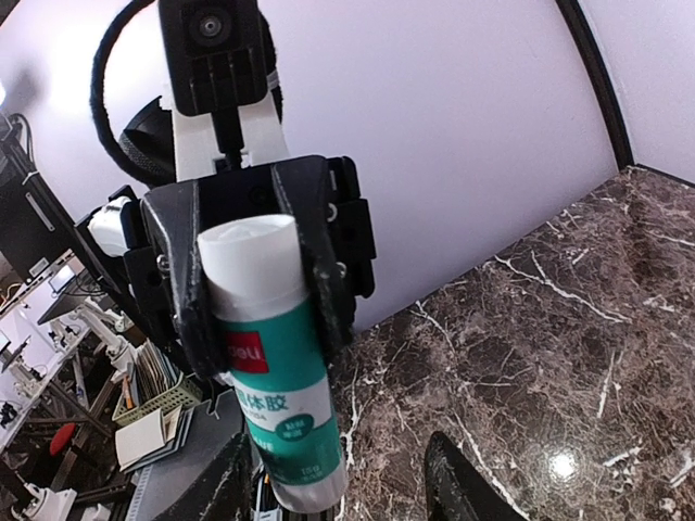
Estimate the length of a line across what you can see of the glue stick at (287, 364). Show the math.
Physical span ≈ 2.1 cm
Opposite edges: (231, 376), (321, 357)
Span in the image = sqrt((321 - 231)^2 + (376 - 357)^2) = 92 px
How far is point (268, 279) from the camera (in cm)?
7.0
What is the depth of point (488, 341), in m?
0.474
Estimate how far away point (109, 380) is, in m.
3.020
